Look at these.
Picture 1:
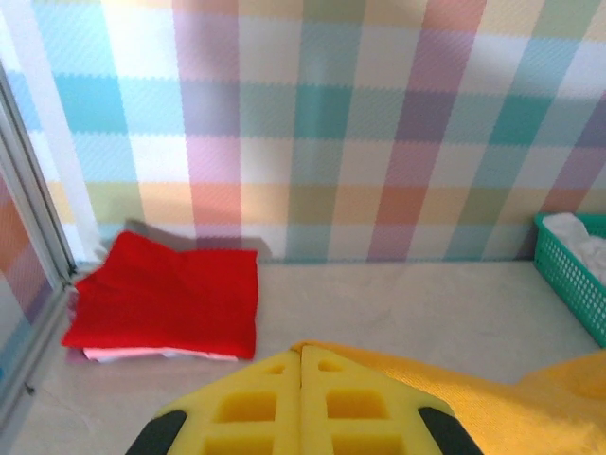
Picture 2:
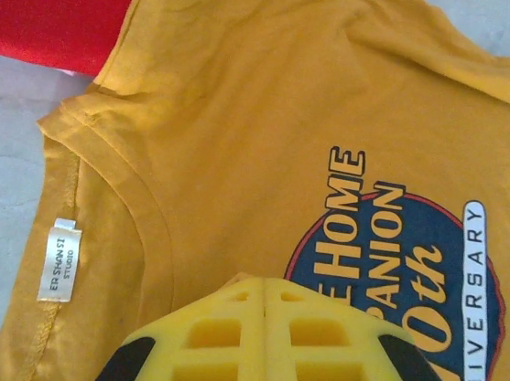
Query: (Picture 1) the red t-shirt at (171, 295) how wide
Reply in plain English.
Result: Around 27.4 cm, I'd say.
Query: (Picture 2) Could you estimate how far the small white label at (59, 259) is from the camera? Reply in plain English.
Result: That's 19.8 cm.
